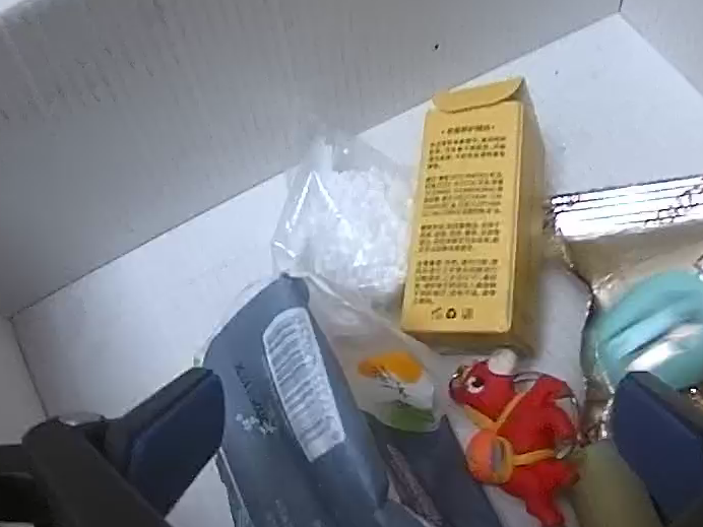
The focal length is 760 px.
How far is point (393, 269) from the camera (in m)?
0.22
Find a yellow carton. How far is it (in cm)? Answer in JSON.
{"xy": [476, 211], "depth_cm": 21.2}
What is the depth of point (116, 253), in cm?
24.4
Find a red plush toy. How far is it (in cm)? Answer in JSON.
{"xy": [521, 441], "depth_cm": 18.9}
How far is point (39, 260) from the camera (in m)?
0.22
